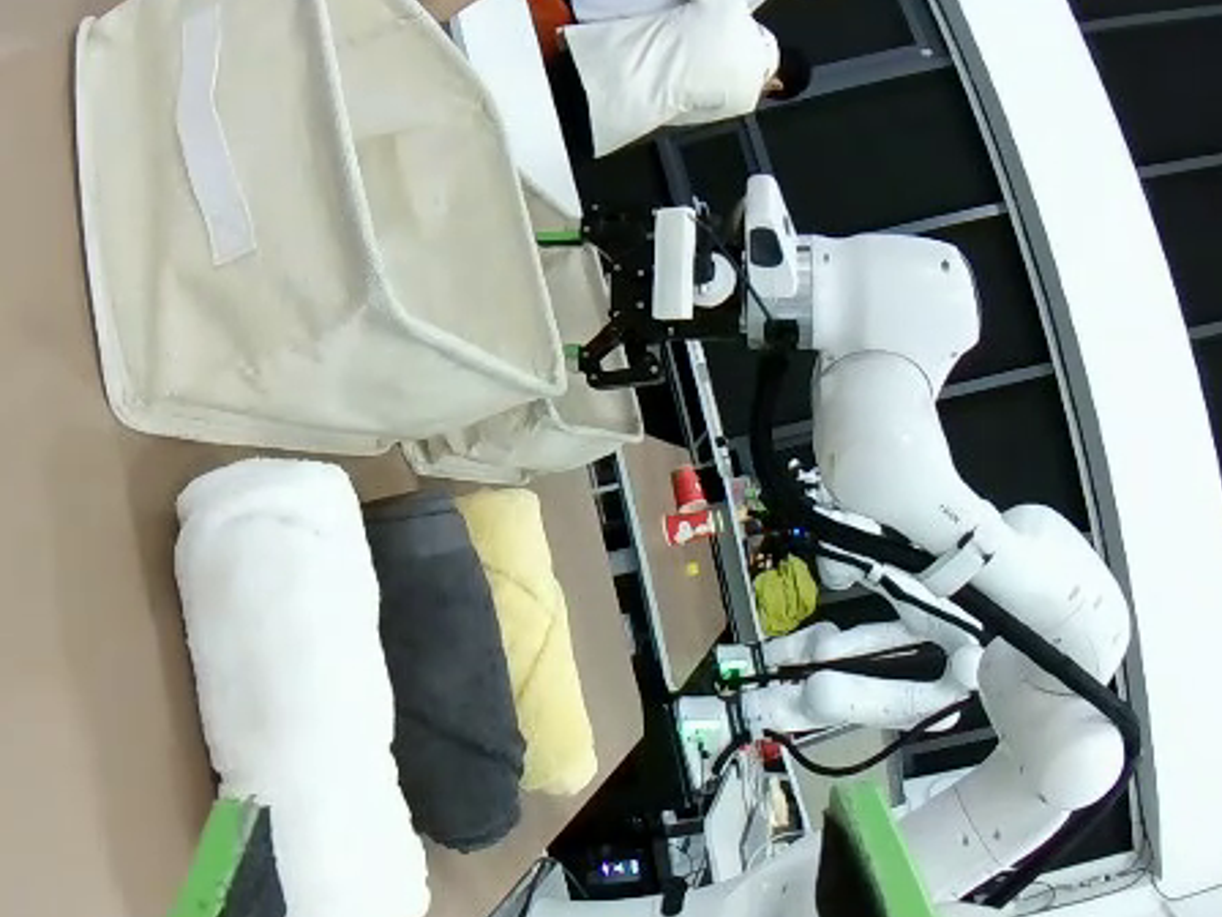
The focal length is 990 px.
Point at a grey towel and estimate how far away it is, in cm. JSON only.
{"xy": [456, 746], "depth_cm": 53.7}
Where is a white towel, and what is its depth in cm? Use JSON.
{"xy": [274, 566], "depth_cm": 38.8}
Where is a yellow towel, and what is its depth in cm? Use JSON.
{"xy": [503, 519], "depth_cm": 70.3}
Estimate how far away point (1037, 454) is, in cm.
375.6
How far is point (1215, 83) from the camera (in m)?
3.144
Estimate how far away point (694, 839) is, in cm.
219.1
